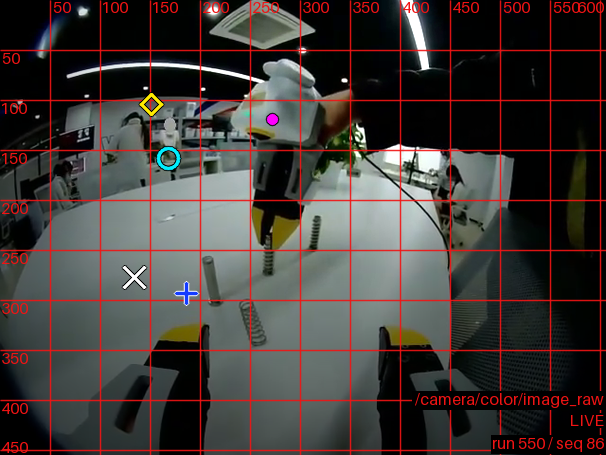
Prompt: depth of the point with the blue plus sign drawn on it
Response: 20.8 centimetres

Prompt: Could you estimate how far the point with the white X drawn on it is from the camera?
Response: 21.1 centimetres

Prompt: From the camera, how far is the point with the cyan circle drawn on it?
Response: 266.4 centimetres

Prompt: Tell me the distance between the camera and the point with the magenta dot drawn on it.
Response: 14.6 centimetres

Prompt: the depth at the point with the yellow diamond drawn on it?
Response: 322.6 centimetres

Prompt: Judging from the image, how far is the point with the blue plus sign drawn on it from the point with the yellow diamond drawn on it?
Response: 581.8 centimetres

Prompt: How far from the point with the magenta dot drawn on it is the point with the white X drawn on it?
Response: 27.2 centimetres

